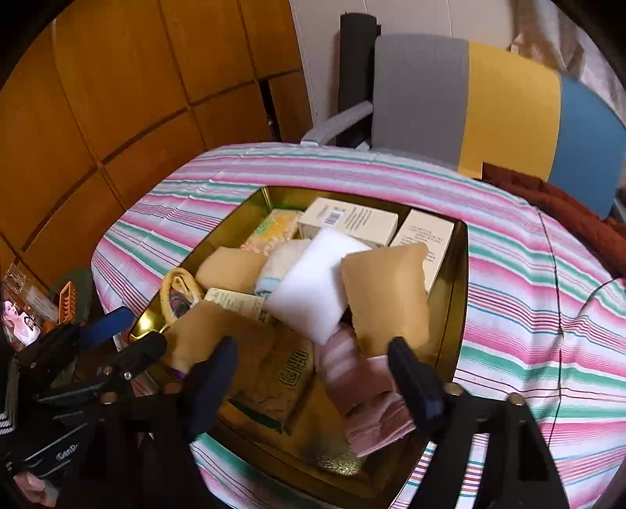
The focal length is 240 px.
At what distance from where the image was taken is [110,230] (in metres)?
0.466

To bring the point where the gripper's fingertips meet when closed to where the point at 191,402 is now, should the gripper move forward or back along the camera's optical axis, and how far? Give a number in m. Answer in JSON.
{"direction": "back", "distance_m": 0.063}

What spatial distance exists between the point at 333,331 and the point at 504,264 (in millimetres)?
235

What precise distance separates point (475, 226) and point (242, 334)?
31.7cm

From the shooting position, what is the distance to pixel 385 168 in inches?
15.54

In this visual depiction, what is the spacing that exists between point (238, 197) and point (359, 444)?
41.6 cm

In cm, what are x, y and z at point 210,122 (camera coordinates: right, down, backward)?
(-39.5, -58.9, -73.9)

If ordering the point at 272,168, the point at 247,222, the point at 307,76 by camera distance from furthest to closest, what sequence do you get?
the point at 307,76, the point at 272,168, the point at 247,222

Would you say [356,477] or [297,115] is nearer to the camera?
[356,477]

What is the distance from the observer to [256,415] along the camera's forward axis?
0.171m

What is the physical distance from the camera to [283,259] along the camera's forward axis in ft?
0.748

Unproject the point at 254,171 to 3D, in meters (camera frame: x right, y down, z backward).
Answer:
(-0.124, -0.221, -0.472)

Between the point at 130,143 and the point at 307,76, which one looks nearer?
the point at 130,143

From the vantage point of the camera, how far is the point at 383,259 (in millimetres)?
153

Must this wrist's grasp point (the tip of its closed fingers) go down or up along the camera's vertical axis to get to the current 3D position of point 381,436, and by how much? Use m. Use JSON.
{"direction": "down", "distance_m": 0.069}

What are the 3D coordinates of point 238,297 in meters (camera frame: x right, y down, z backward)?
(-0.068, 0.021, -0.215)

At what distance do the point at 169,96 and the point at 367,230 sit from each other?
84.1 cm

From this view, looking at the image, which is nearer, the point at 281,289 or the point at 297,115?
the point at 281,289

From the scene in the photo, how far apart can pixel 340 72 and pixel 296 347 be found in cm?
117.2

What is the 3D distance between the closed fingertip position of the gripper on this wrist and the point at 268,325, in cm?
7.2

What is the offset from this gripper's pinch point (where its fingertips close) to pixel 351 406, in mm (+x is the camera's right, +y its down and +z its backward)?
(26, 54, -18)

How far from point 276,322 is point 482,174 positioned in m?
0.580

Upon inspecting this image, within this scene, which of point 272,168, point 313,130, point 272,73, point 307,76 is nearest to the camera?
point 272,168

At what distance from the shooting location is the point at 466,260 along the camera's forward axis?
0.185 m

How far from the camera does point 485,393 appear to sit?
153 mm

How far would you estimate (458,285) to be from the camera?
0.648ft

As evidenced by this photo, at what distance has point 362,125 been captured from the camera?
89.6cm
